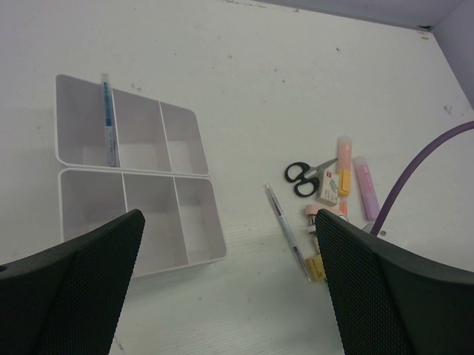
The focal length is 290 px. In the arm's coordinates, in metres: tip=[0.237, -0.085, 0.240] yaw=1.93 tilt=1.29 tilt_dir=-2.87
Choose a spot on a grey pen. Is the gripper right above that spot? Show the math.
Grey pen: pixel (275, 203)
Going straight down, the gripper lands at: (183, 266)
Offset right in the image: about 0.139 m
Offset up in the image: about 0.108 m
Image right, in the arm's axes = (cos(yaw), sin(yaw)) = (cos(1.93), sin(1.93)) = (-0.352, 0.936)
Image up, in the arm's axes = (-sin(yaw), cos(yaw)) = (-0.936, -0.352)
Move = offset right * image right + offset up * image up = 0.139 * (-0.352, 0.936) + 0.108 * (-0.936, -0.352) = (-0.150, 0.092) m
Goal = tip + move = (0.237, -0.085) + (-0.150, 0.092) = (0.087, 0.007) m
Length of the move = sqrt((-0.150)^2 + 0.092^2) = 0.176 m
Lined up (within 0.02 m)? 0.176 >= 0.02, so no
